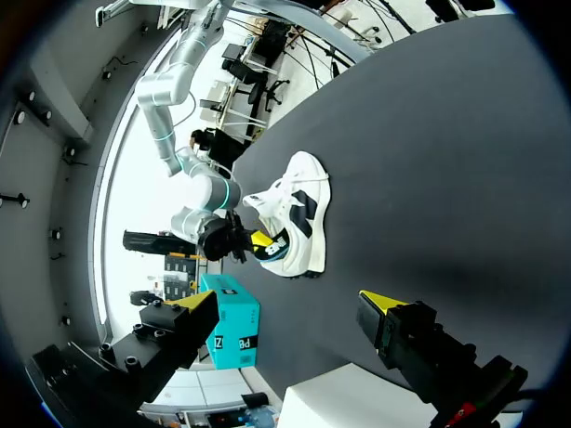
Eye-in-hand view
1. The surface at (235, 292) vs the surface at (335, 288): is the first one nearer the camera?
no
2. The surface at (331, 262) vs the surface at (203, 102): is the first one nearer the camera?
yes
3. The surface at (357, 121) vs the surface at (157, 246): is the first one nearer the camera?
yes
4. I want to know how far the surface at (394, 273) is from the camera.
approximately 25.5 centimetres
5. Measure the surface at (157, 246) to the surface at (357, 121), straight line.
approximately 251.0 centimetres
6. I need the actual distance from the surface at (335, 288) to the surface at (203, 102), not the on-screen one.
approximately 347.0 centimetres
